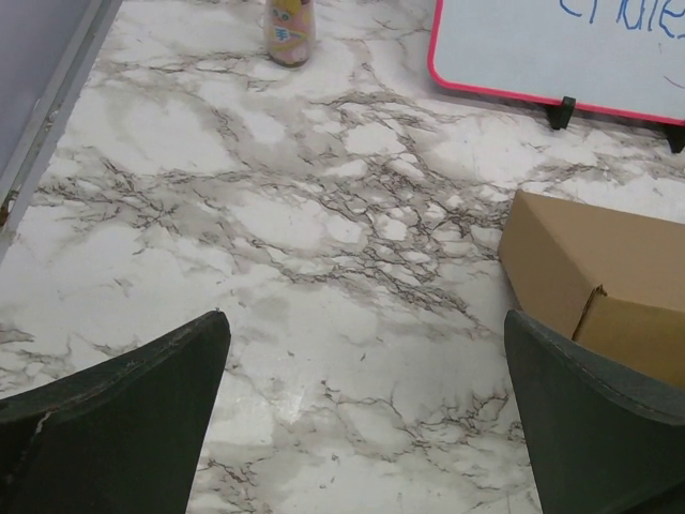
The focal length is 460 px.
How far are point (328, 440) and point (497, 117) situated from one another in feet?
1.18

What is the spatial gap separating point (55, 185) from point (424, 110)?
0.34 meters

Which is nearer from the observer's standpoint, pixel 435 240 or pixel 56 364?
pixel 56 364

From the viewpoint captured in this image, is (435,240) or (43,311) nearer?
(43,311)

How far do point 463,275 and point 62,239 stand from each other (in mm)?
323

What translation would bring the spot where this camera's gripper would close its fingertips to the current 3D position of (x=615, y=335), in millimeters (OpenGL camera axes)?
(145, -23, -94)

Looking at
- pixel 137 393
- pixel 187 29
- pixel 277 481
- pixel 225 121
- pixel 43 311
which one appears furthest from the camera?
pixel 187 29

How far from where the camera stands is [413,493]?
32.3cm

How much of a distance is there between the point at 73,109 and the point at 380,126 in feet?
0.90

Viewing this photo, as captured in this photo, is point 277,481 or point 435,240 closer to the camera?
point 277,481

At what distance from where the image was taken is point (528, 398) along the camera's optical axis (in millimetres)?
119

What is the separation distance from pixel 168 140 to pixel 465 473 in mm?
368

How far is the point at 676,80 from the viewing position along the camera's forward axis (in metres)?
0.45

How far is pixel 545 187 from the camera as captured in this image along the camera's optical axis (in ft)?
1.47

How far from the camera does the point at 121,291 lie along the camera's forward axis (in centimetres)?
36.4

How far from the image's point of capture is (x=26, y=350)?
1.117 feet

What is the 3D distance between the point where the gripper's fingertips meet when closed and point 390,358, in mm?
223

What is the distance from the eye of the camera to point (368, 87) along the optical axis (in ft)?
1.56

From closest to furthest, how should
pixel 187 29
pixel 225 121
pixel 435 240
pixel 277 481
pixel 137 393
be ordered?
pixel 137 393 < pixel 277 481 < pixel 435 240 < pixel 225 121 < pixel 187 29

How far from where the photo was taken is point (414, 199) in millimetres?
425

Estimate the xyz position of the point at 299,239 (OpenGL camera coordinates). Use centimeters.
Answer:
(-3.5, 1.5, -39.6)

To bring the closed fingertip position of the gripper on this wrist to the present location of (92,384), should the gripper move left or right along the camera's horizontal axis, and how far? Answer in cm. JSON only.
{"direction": "left", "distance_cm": 5.4}

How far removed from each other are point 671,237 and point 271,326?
1.006 feet

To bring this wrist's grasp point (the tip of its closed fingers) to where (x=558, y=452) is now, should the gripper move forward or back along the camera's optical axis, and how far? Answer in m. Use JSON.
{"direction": "back", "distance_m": 0.050}

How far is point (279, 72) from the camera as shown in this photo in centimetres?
47.0

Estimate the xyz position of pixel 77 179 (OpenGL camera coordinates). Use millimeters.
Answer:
(-214, 63, -398)

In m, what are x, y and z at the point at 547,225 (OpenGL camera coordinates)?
(0.144, 0.022, -0.312)
